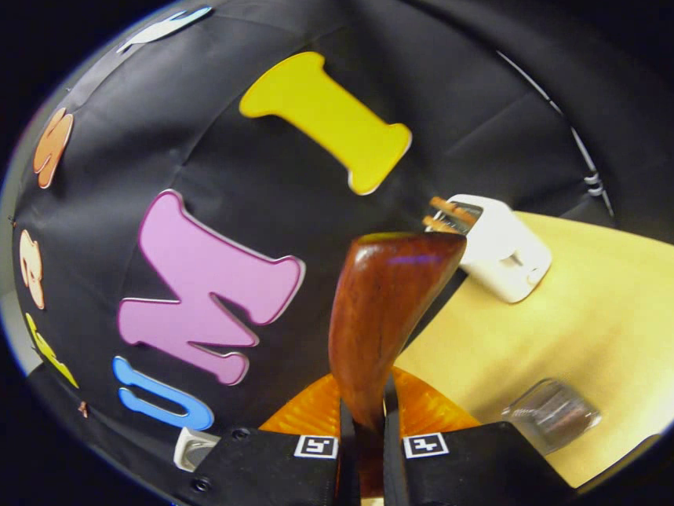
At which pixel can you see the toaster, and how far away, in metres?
(503, 249), 0.319 metres

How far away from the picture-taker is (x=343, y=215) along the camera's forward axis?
17.68 inches

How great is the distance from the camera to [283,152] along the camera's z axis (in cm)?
38.6

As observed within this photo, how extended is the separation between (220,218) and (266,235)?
0.284ft

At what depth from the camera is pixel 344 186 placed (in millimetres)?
434

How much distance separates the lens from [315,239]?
0.444 metres

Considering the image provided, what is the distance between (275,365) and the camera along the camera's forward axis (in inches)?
19.40

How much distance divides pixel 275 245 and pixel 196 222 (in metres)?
0.146

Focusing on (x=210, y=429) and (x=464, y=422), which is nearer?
(x=464, y=422)

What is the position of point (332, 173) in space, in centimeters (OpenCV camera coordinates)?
(-1.0, -15.7, 41.9)

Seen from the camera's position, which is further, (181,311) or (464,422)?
(181,311)

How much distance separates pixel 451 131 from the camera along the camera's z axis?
42.7cm

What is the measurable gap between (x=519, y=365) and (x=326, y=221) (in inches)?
17.25

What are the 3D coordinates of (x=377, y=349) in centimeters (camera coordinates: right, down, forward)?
(1.3, 3.5, 7.4)

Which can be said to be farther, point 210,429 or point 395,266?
point 210,429

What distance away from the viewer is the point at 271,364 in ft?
1.603

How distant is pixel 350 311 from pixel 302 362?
1.708ft

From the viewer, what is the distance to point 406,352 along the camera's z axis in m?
0.591

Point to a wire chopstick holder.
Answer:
[550, 414]
